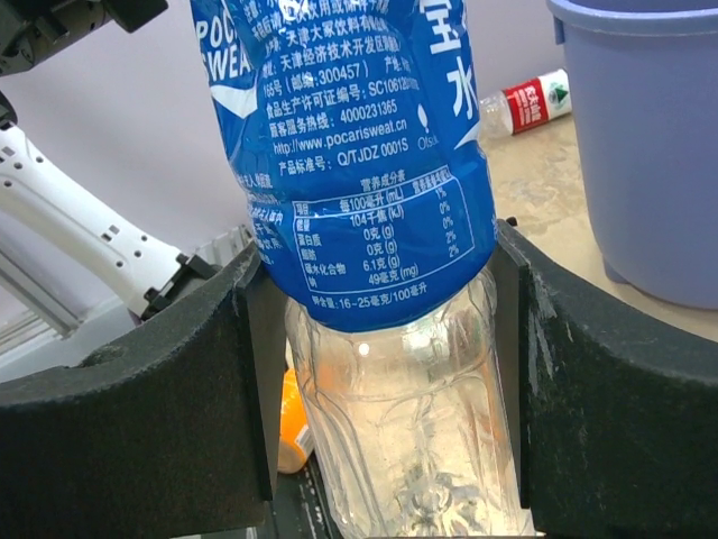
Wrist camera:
From the lens, pixel (227,381) is about 3.9in away.
From the viewpoint of this photo, pixel (189,425) is 3.3in away.
The camera's distance to pixel (39,346) comes out to 26.7in.
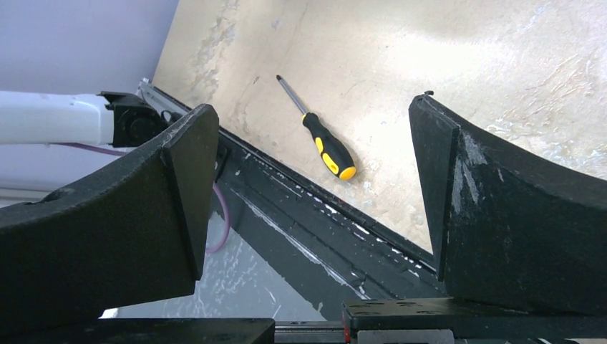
From the lens, pixel (117,41) is about 25.2in away.
From the viewpoint of this photo, pixel (447,275) is 4.2in away.
The camera's distance to pixel (422,222) comes out to 12.3in.
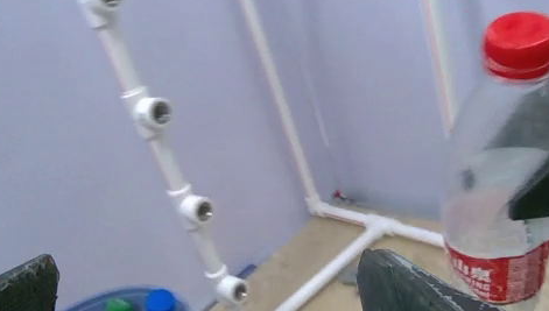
From the lens, pixel (406,91) is about 38.7in away.
From the viewpoint of this photo, pixel (505,162) is 11.0in away.
The camera's distance to pixel (530,134) comes out to 10.5in.
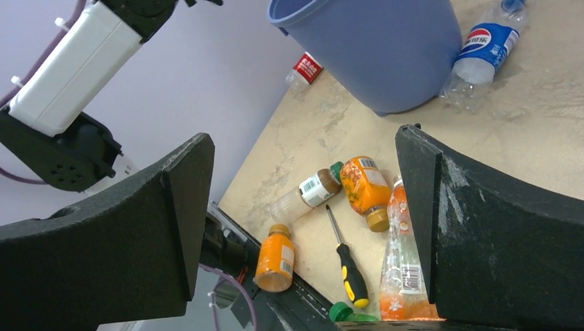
From the lens, pixel (125,290) is about 3.1in away.
From the viewpoint of this photo, pixel (28,152) is 14.3in away.
The camera's distance to pixel (570,132) comes out to 14.8in.
